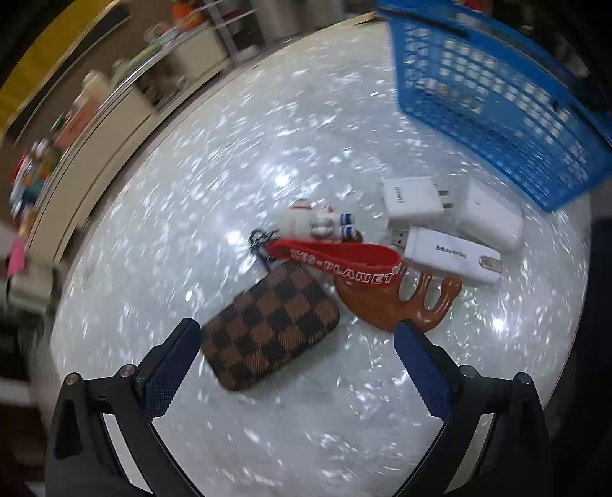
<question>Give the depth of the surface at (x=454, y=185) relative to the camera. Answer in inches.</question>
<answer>7.2</answer>
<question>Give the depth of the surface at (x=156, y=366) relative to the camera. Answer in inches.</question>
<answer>2.5</answer>
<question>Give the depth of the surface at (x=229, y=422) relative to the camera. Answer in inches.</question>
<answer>6.1</answer>
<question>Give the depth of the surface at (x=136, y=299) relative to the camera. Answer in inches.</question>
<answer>8.4</answer>
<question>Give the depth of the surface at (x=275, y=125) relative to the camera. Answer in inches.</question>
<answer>9.9</answer>
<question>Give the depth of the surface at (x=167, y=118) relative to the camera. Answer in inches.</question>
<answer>45.2</answer>
